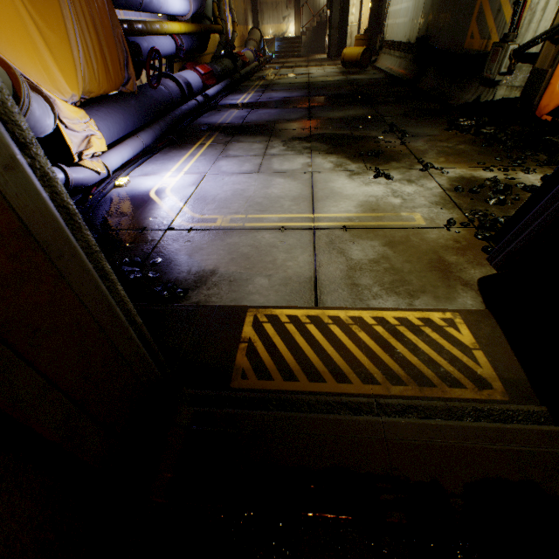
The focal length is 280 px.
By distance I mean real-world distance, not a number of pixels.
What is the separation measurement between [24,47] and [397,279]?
14.9ft

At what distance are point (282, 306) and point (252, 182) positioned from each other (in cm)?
228

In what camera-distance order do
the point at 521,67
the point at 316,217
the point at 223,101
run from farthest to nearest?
the point at 223,101, the point at 521,67, the point at 316,217

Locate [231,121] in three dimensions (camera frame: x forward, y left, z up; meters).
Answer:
(6.37, 1.09, 3.59)

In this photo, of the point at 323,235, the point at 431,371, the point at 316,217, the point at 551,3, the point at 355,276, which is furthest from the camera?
the point at 551,3

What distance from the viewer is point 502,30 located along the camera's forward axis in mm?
5359

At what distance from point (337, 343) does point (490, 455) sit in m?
0.81

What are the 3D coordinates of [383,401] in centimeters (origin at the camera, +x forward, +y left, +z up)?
(136, -50, -59)

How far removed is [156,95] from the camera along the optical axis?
5.96 meters

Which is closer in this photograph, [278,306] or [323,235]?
[278,306]

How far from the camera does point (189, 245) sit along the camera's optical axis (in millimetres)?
2637

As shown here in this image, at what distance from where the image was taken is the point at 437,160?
3.93m

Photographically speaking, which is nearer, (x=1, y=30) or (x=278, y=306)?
(x=278, y=306)

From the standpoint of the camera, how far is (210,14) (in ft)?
35.1

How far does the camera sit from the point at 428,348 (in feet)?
5.29

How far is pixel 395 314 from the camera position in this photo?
184 cm

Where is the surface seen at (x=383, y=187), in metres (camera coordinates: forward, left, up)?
(3.37, -1.25, 1.11)

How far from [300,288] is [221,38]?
17095mm

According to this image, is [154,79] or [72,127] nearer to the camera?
[72,127]

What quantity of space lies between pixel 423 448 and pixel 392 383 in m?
0.34

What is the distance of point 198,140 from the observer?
5367 mm

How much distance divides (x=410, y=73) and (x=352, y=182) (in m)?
9.36

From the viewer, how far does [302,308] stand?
1.93 metres
